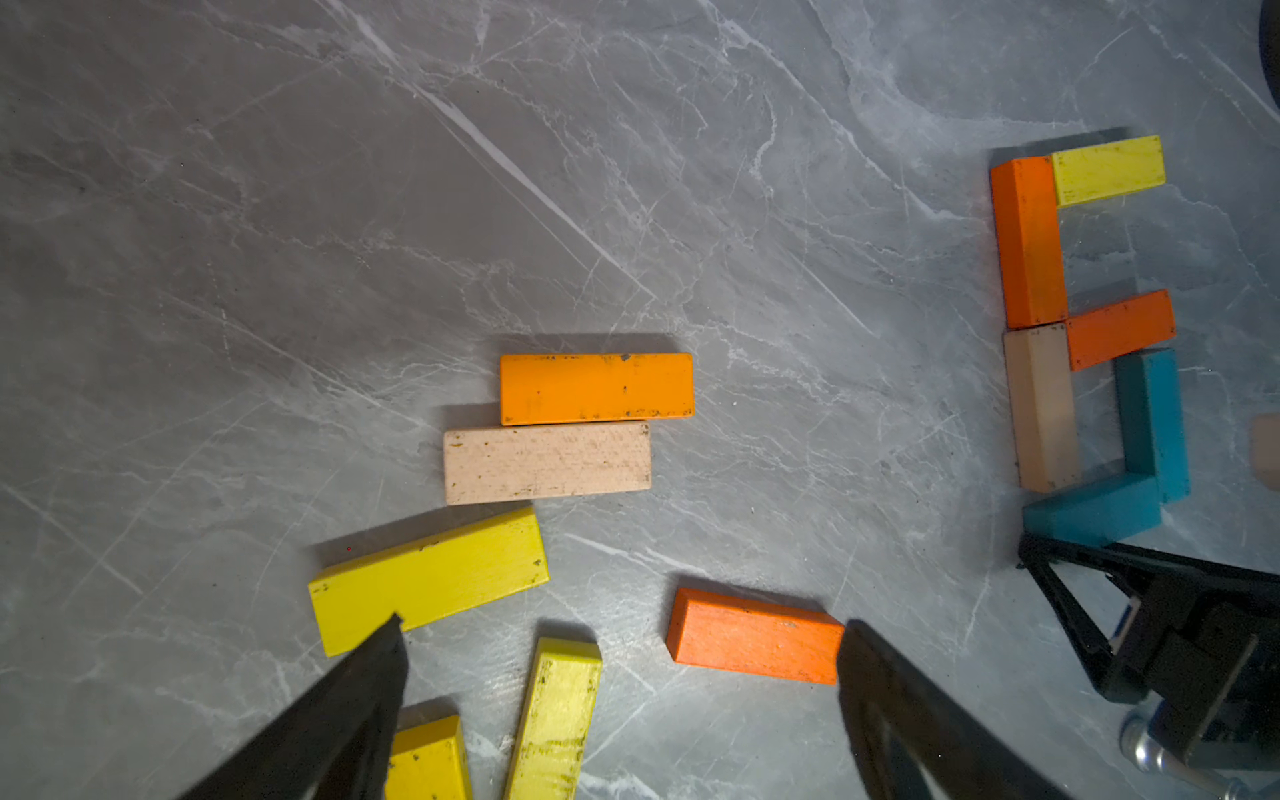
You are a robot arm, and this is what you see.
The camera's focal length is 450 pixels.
Along the camera's viewing axis, the orange plank located at 1127,326 is two hundred seventy-one millimetres out.
The yellow top plank located at 447,573 is roughly thirty-two millimetres across.
